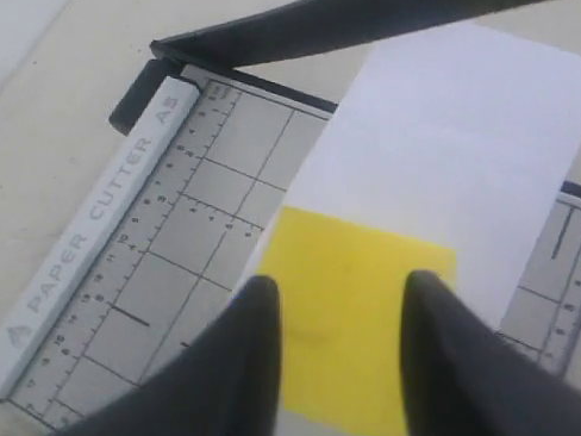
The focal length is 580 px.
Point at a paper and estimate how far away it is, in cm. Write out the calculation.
Pixel: (339, 273)
Edges: (315, 420), (368, 228)
Size in the image = √((368 − 315)² + (420 − 228)²) = 199 px
Physical size ≈ 6.1 cm
Distance = focal length × physical size / size in the image = 580 × 6.1 / 199 = 17.8 cm
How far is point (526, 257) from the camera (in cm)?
23.9
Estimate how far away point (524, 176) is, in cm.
25.2
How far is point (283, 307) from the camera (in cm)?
18.7
